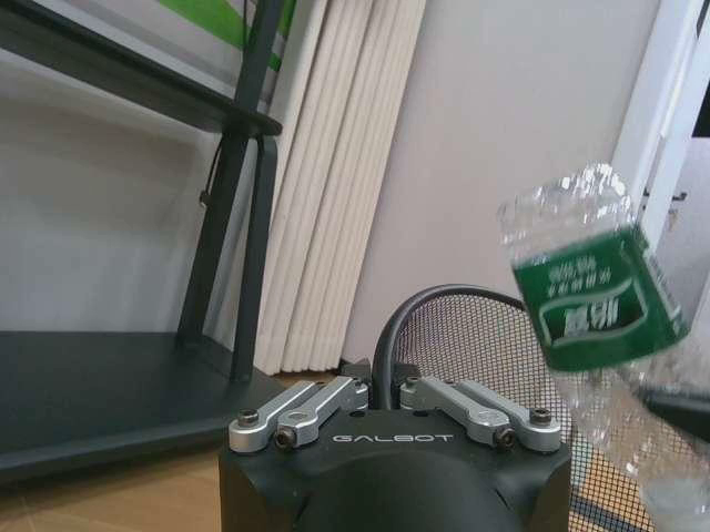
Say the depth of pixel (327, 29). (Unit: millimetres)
about 1011mm
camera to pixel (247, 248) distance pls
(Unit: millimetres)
about 853mm
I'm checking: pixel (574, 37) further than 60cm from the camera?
yes
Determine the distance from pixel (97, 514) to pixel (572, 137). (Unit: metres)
about 1.095m
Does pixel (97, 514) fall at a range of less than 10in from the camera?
no
